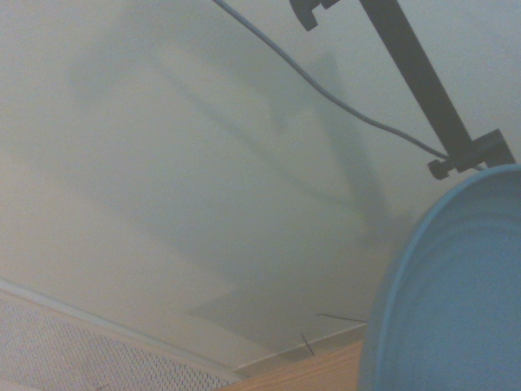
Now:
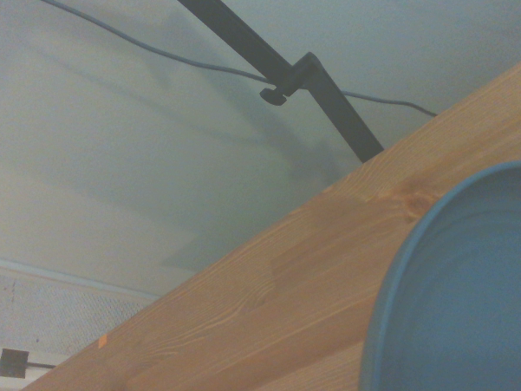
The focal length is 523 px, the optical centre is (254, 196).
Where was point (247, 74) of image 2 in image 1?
[407, 137]
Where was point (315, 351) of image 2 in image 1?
out of view
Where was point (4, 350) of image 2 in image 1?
out of view
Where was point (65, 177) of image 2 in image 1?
[128, 207]
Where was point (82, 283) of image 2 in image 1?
[95, 321]
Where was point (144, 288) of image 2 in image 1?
[156, 333]
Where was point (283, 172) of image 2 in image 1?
[353, 237]
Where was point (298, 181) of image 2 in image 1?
[364, 248]
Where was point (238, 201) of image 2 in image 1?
[295, 259]
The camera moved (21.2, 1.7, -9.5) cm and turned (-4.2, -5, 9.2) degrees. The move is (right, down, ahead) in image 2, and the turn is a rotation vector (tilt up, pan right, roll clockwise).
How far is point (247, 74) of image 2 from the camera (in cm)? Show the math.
Same point in image 1: (407, 137)
Lens distortion: small
With the camera's turn undone = (407, 137) rotated by (4.2, 5, -9.2) degrees = (445, 67)
Disparity in x = 445 - 247 = 198 px
Pixels from centre = 445 - 254 = 191 px
Depth = (focal length · move right - pixels from centre · move ahead) / disparity = (523 · 21.2 - 191 · (-9.5)) / 198 = (11087.6 - (-1814.5)) / 198 = 12902.1 / 198 = 65.2 cm
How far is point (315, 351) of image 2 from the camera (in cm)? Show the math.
Same point in image 1: out of view, so can't triangulate
Depth by eye ≈ 49.9 cm
